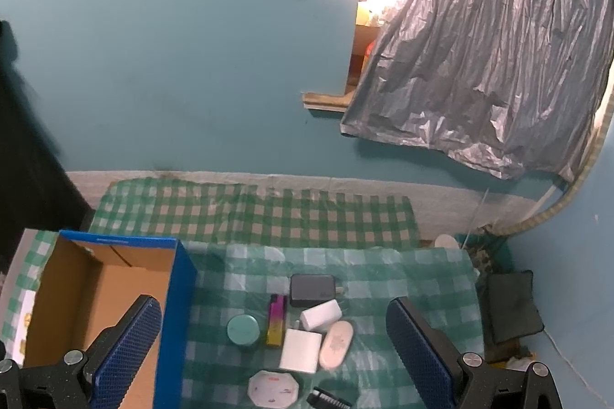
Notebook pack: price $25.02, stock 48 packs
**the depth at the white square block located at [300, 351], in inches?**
14.0

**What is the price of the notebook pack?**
The notebook pack costs $25.02.

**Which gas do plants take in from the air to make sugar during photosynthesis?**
Plants take in carbon dioxide.

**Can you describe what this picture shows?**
Two dark gripper fingers reach over a table with a green checked cover, where several small items lie beside an open cardboard box with blue sides, in front of a blue wall with a silvery sheet hanging on it.

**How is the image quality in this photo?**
The picture is a little soft and grainy, but the main objects can still be made out.

